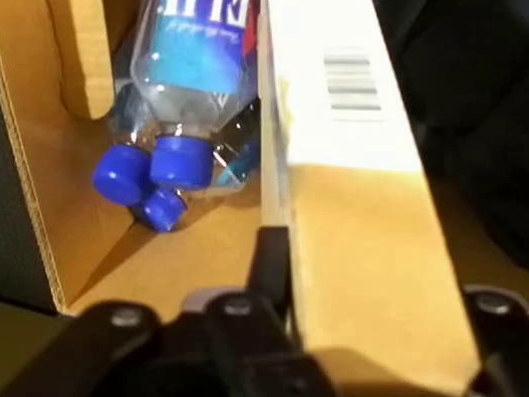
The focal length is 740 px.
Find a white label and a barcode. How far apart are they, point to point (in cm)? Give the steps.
White label: pixel (347, 118), depth ≈ 16.5 cm
Barcode: pixel (347, 67), depth ≈ 17.6 cm
Offset across the image ≈ 1.4 cm
Depth offset = 17.6 - 16.5 = 1.1 cm
Distance = √(offset across the image² + depth offset²) = √(1.4² + 1.1²) = 1.8 cm
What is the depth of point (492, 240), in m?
0.447
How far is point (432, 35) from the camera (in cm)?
38.4
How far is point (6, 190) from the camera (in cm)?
203.5
